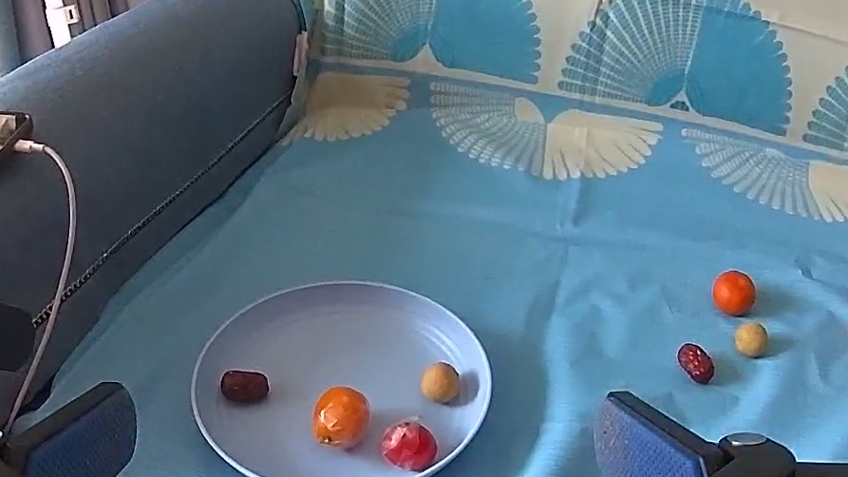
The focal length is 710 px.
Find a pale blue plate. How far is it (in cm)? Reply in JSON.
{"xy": [277, 473], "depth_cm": 41.2}
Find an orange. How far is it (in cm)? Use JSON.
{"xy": [734, 292], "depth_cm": 50.5}
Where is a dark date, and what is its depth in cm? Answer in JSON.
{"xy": [695, 363], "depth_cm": 45.5}
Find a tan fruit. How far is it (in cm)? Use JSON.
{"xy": [750, 338], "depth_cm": 46.7}
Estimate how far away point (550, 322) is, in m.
0.524
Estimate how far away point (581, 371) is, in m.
0.475
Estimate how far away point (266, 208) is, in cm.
64.9
